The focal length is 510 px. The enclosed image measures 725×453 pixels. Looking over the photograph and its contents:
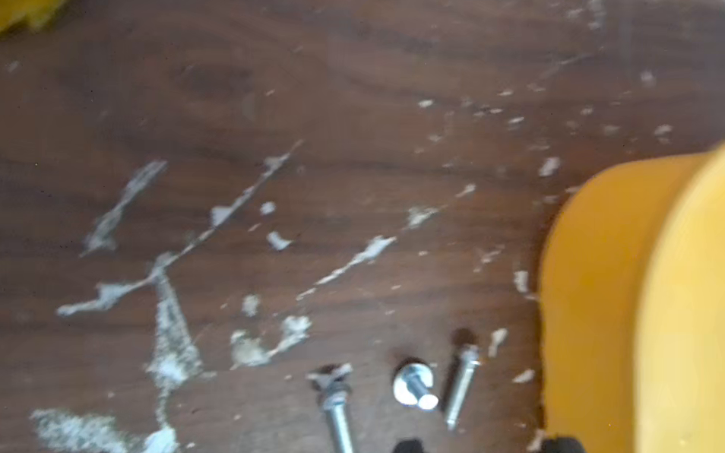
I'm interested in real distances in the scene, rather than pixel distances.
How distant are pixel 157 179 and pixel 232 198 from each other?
18 millimetres

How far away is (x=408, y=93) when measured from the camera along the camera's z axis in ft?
0.52

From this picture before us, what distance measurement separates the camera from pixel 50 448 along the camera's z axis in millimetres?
149

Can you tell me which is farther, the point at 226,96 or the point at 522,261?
the point at 522,261

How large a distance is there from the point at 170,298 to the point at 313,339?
3.9cm

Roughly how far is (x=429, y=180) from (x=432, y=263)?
25 millimetres

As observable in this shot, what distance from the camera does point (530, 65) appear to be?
0.17 m

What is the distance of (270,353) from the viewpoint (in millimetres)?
158

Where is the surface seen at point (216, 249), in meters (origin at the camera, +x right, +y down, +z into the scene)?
(-0.037, 0.005, 0.151)

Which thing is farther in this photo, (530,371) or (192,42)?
(530,371)

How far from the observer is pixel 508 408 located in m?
0.18

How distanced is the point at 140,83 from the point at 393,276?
0.08m

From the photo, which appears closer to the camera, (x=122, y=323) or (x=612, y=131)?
(x=122, y=323)

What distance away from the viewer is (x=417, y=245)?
164 mm

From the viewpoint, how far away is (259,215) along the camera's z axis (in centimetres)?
15.2

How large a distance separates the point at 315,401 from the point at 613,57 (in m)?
0.15

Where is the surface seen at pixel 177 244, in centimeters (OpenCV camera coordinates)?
(-4.6, 0.3, 14.9)

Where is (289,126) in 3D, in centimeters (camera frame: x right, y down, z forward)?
(-1.9, -2.7, 15.1)

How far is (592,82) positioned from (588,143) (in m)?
0.02

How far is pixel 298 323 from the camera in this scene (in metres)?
0.16

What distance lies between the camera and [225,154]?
0.487 ft
